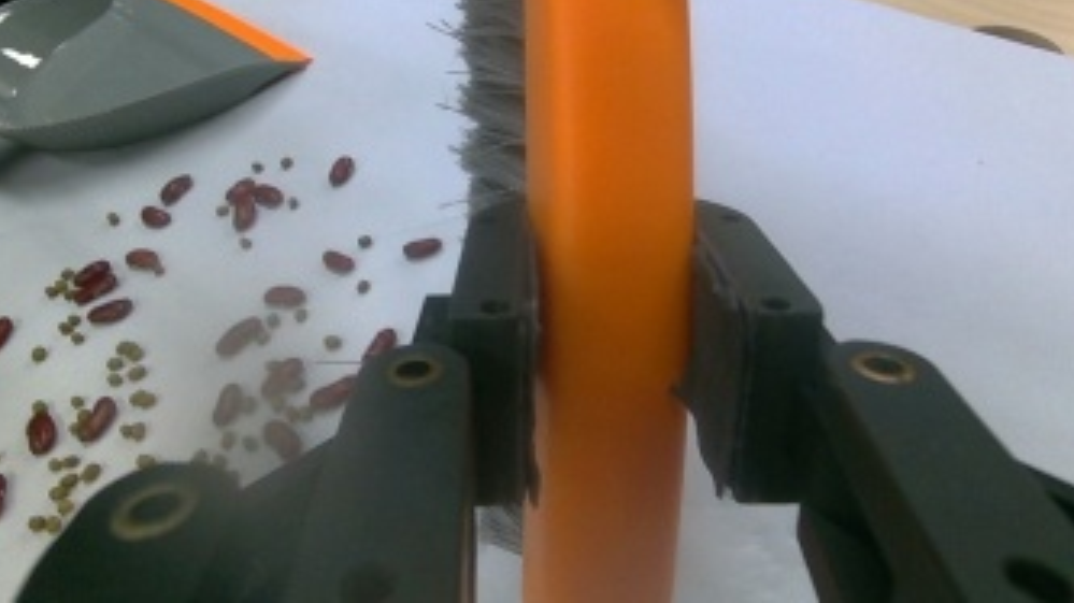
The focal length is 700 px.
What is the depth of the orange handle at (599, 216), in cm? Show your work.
True size ≈ 2.0 cm
Edge pixels: (533, 216), (691, 216)
Size in pixels = 691 − 533 = 158 px
Distance = focal length × true size ÷ size in pixels = 700 × 2.0 ÷ 158 = 8.9 cm
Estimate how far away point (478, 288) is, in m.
0.08
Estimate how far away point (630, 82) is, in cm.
8.3
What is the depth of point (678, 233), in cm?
8.7
